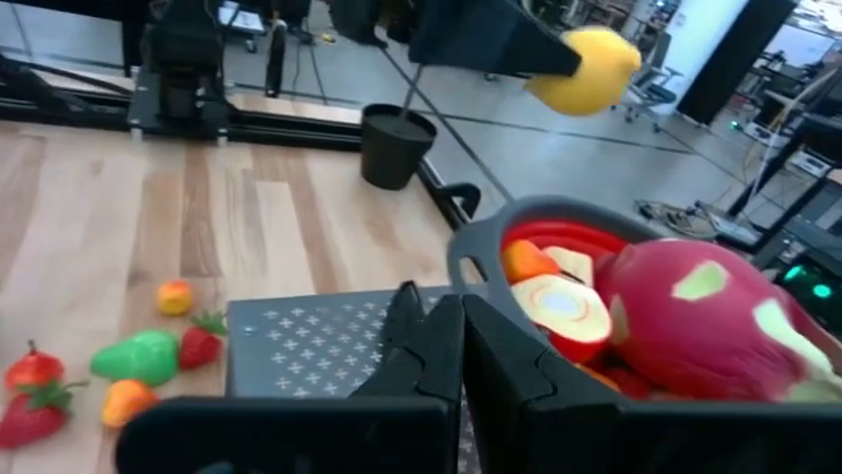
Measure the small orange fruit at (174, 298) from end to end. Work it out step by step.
True size ≈ 3.1 cm
Edges: (174, 281), (174, 315)
Size in pixels = 315 - 281 = 34 px
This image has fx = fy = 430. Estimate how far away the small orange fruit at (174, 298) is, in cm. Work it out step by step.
Distance from the camera = focal length * true size / size in pixels = 430 * 3.1 / 34 = 39.2 cm
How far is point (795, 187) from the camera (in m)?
3.402
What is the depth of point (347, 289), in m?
0.488
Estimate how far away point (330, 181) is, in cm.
65.3
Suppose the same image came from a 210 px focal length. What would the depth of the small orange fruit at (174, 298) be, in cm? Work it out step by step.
Distance from the camera = focal length * true size / size in pixels = 210 * 3.1 / 34 = 19.1 cm
